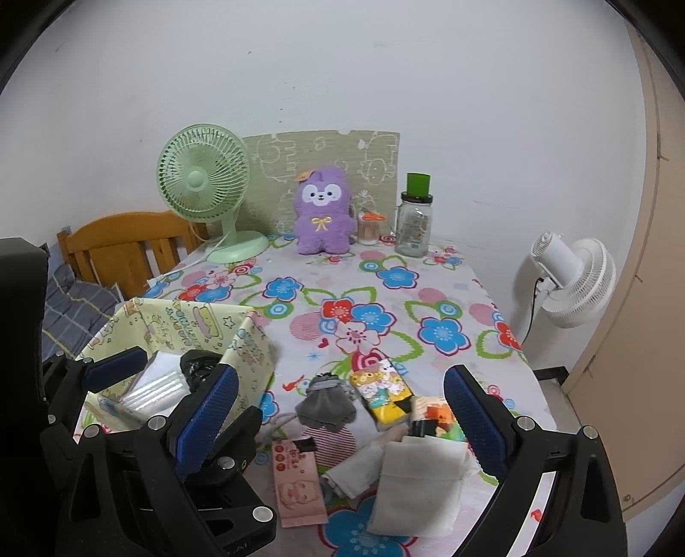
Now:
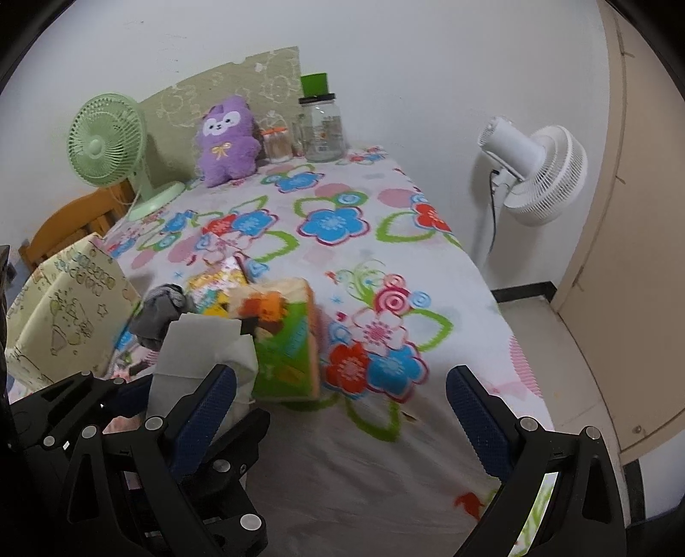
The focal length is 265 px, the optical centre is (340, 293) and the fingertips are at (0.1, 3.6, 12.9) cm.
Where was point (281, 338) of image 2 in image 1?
[451, 435]
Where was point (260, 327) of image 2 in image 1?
[439, 426]
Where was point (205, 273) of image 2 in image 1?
[363, 369]
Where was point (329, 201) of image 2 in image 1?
[433, 309]
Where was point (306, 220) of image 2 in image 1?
[421, 327]
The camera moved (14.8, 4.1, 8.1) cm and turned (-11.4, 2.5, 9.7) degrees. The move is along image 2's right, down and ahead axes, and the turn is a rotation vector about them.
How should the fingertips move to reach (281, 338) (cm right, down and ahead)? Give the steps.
Same point in image 1: (451, 435)
Lens distortion: too large to triangulate
Depth by eye ≈ 14.5 cm
Right of the camera = (x − centre x) × depth / focal length = (281 − 340) × 14.5 / 265 = -3.2 cm
Down from the camera = (y − centre y) × depth / focal length = (338 − 293) × 14.5 / 265 = 2.5 cm
From the fingertips = (right, down, depth) − fingertips = (-3.2, 2.5, 14.5) − (0.1, 3.6, 12.9) = (-3.3, -1.1, 1.6) cm
Between the fingers? no
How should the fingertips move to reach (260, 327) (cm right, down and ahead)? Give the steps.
Same point in image 1: (439, 426)
Lens distortion: too large to triangulate
Depth by eye ≈ 14.9 cm
Right of the camera = (x − centre x) × depth / focal length = (260 − 340) × 14.9 / 265 = -4.5 cm
Down from the camera = (y − centre y) × depth / focal length = (327 − 293) × 14.9 / 265 = 1.9 cm
From the fingertips = (right, down, depth) − fingertips = (-4.5, 1.9, 14.9) − (0.1, 3.6, 12.9) = (-4.6, -1.7, 2.0) cm
Between the fingers? no
